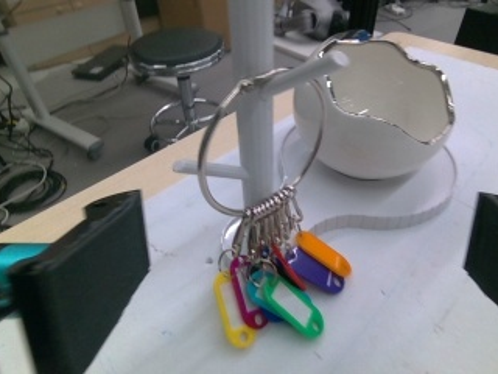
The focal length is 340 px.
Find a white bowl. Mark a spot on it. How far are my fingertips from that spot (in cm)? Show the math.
Where the fingertips would meet: pixel (301, 209), depth ≈ 11.4 cm
White bowl: pixel (383, 89), depth ≈ 32.8 cm
Ahead = object depth - fingertip depth = 32.8 - 11.4 = 21.4 cm
Right of the fingertips ≈ 9.9 cm
Down from the fingertips ≈ -10.2 cm
Total distance = √(ahead² + right² + down²) = √(21.4² + 9.9² + (-10.2)²) = 25.7 cm
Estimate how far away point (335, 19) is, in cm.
221.1
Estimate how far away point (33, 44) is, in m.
1.402
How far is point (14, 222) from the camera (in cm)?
113.3
